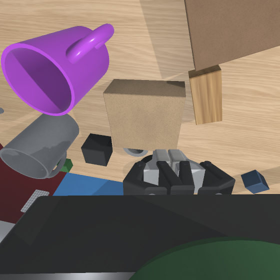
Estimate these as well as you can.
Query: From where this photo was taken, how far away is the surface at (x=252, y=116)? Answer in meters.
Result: The camera is 0.228 meters from the surface at (x=252, y=116).
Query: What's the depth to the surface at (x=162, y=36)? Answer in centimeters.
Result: Estimated at 18.1 centimeters.
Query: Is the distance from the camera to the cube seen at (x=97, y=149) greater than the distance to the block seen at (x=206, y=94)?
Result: yes
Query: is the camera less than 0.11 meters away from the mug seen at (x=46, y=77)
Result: no
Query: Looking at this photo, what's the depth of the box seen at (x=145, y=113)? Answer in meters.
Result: The box seen at (x=145, y=113) sits about 0.200 meters away.
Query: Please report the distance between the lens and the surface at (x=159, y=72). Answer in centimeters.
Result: It's about 20.9 centimeters away.
